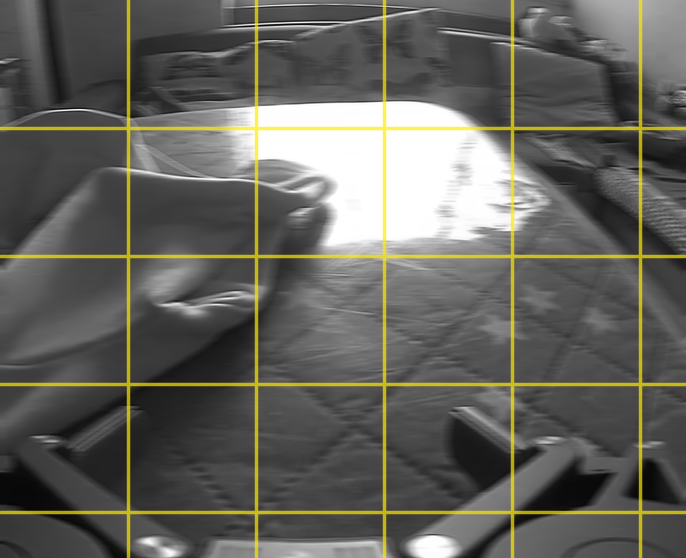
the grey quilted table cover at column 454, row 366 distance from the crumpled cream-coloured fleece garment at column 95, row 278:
6.5 inches
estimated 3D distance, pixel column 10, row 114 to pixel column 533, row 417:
147.3 inches
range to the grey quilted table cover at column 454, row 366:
7.8 inches
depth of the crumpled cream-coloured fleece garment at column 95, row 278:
7.6 inches
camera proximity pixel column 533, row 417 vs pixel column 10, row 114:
pixel column 533, row 417
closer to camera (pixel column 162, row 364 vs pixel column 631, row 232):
pixel column 162, row 364
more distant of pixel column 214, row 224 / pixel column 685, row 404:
pixel column 214, row 224
